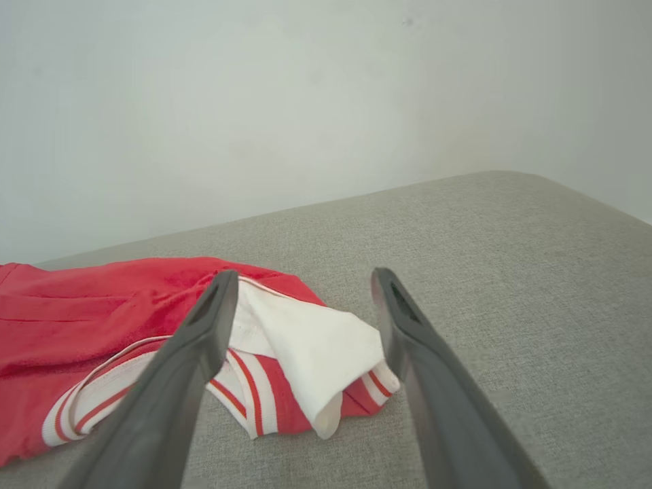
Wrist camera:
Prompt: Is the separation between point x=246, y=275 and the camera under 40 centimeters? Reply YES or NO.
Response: YES.

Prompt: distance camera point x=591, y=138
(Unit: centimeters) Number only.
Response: 64.0

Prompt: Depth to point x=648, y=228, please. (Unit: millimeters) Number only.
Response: 300

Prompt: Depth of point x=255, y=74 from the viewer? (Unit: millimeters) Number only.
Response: 544

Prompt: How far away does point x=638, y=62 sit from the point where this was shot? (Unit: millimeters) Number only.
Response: 589

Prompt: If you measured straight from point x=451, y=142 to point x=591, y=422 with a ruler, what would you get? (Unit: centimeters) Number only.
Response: 54.4

